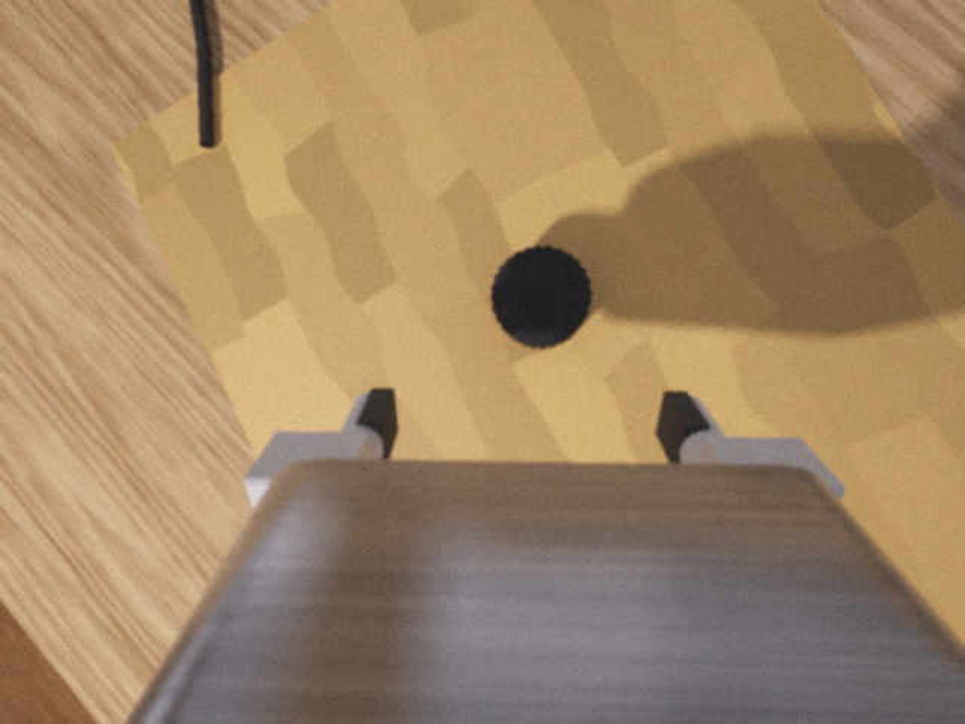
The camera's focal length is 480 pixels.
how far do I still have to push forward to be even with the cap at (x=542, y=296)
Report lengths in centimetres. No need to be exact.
6

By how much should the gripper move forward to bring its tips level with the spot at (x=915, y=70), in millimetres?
117

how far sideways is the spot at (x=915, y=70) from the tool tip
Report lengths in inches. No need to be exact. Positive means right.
+6

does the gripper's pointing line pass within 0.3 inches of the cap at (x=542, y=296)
No.

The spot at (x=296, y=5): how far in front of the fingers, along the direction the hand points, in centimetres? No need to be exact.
17

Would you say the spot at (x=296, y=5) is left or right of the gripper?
left

